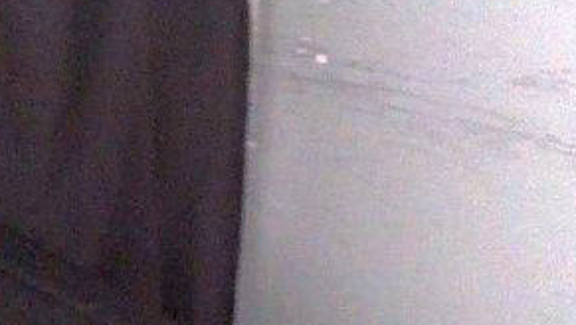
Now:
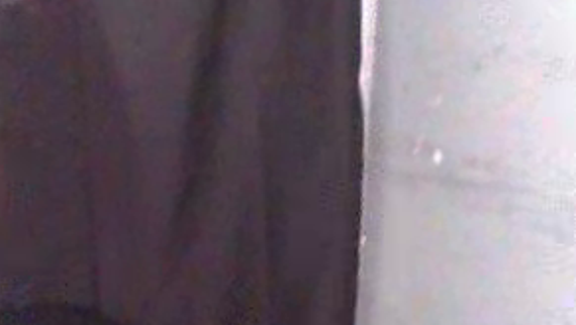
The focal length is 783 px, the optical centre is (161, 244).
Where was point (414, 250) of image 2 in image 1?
[299, 153]
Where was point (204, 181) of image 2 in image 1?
[91, 81]
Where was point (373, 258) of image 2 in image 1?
[260, 162]
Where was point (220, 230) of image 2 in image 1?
[108, 133]
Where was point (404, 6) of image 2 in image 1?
out of view
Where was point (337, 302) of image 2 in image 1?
[225, 205]
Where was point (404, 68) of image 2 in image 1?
out of view
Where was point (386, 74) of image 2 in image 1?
out of view
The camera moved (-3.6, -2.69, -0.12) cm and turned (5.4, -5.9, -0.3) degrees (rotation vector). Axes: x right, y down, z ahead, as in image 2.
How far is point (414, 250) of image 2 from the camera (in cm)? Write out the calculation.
Match in image 1: (299, 153)
Lens distortion: small
With the camera's turn undone = (299, 153) rotated by (-5.4, 5.9, 0.3) degrees = (383, 227)
Shift in x = 383 − 414 = -31 px
Pixels from centre = 383 − 161 = 222 px
Depth = (focal length × move right − pixels from centre × move ahead) / shift = (783 × (-3.6) − 222 × (-0.12)) / (-31) = (-2818.8 − (-26.64)) / (-31) = -2792.16 / (-31) = 90.1 cm
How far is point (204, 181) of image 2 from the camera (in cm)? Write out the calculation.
Match in image 1: (91, 81)
Lens distortion: small
With the camera's turn undone = (91, 81) rotated by (-5.4, 5.9, 0.3) degrees = (173, 157)
Shift in x = 173 − 204 = -31 px
Pixels from centre = 173 − 161 = 12 px
Depth = (focal length × move right − pixels from centre × move ahead) / shift = (783 × (-3.6) − 12 × (-0.12)) / (-31) = (-2818.8 − (-1.44)) / (-31) = -2817.36 / (-31) = 90.9 cm
